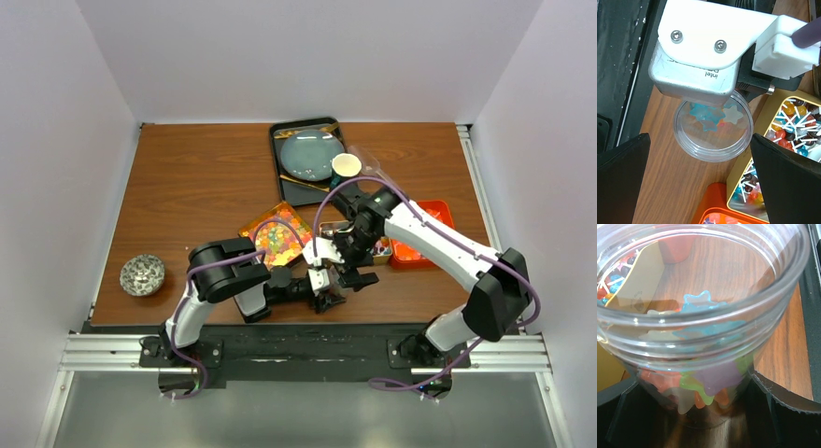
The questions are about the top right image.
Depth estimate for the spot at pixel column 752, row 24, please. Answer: 8.2 cm.
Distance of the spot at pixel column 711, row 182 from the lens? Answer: 32.0 cm.
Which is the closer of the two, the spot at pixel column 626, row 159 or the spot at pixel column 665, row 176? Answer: The spot at pixel column 626, row 159.
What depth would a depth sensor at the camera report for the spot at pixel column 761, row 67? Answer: 7.6 cm.
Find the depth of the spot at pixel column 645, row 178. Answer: 33.1 cm.
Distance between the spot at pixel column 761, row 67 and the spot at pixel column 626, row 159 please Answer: 8.6 cm.
